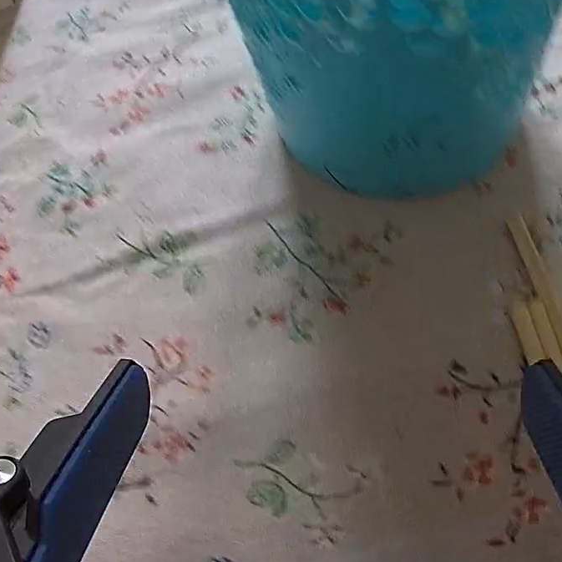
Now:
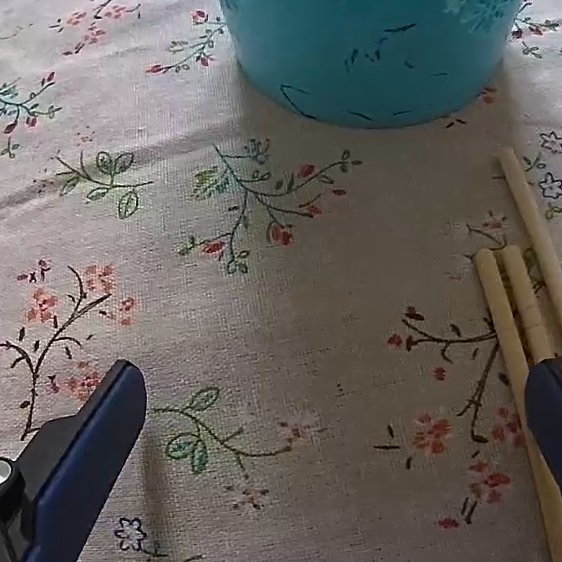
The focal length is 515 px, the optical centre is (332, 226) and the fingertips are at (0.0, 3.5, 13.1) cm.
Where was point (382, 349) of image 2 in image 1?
[433, 399]
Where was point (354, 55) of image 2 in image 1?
[392, 139]
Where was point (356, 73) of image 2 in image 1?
[394, 154]
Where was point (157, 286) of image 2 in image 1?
[229, 354]
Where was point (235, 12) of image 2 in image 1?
[281, 102]
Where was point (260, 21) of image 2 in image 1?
[305, 113]
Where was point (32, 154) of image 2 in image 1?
[94, 232]
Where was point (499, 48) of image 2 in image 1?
[519, 111]
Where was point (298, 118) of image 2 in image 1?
[342, 193]
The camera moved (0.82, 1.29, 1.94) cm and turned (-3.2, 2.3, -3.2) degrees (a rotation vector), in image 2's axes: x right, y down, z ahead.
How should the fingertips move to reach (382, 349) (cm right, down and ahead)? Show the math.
Match in image 1: (433, 399)
Lens distortion: too large to triangulate
Depth by eye: about 12.8 cm
Right of the camera = (x - centre x) * depth / focal length = (382 - 332) * 12.8 / 515 = 1.2 cm
Down from the camera = (y - centre y) * depth / focal length = (349 - 226) * 12.8 / 515 = 3.1 cm
From the fingertips = (right, down, depth) - fingertips = (1.2, 3.1, 12.8) - (0.0, 3.5, 13.1) = (1.2, -0.4, -0.3) cm
Between the fingers? yes
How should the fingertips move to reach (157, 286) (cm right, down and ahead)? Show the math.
Match in image 1: (229, 354)
Lens distortion: too large to triangulate
Depth by eye: about 13.7 cm
Right of the camera: about -4.9 cm
Down from the camera: about 1.7 cm
From the fingertips = (right, down, depth) - fingertips = (-4.9, 1.7, 13.7) - (0.0, 3.5, 13.1) = (-4.9, -1.8, 0.6) cm
Between the fingers? maybe
